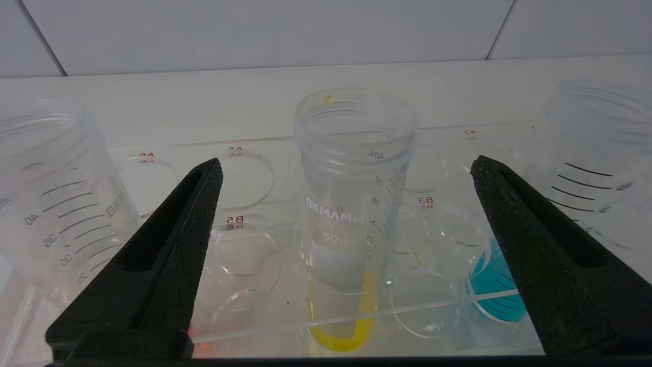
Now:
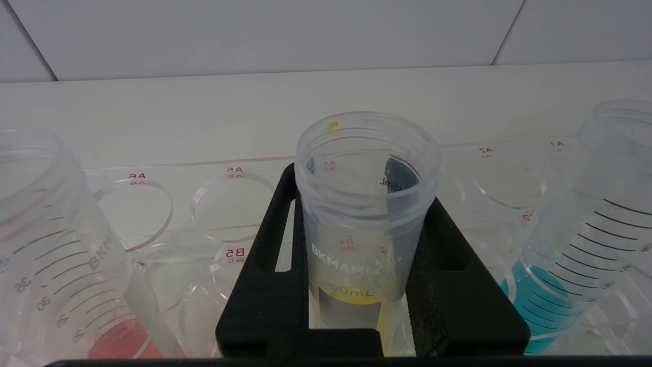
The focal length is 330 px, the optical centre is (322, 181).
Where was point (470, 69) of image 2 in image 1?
[464, 64]
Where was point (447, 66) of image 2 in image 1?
[442, 61]
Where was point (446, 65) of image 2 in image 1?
[441, 60]
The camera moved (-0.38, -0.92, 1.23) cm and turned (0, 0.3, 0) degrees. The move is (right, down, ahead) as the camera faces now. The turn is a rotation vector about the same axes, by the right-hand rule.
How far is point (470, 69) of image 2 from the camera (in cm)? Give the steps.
Same point in image 1: (464, 64)
Lens distortion: small
Corrected for the turn = (464, 64) rotated by (0, -0.3, 0) degrees = (462, 64)
Shift in x = 462 - 470 = -8 px, too small to triangulate
Estimated depth ≈ 35.4 cm
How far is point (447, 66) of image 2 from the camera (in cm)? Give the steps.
Same point in image 1: (442, 61)
Lens distortion: small
Corrected for the turn = (442, 61) rotated by (0, -0.3, 0) degrees = (440, 61)
Shift in x = 440 - 447 = -7 px, too small to triangulate
Estimated depth ≈ 35.5 cm
